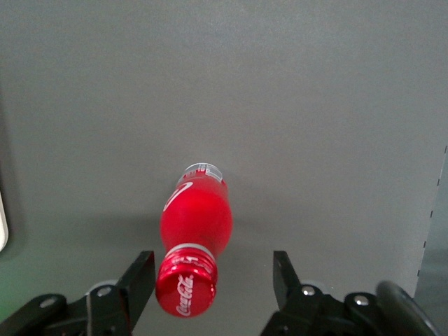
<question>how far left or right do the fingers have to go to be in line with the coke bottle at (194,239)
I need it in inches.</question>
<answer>left by 0.3</answer>
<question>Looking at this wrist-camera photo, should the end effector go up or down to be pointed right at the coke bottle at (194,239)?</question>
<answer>up</answer>
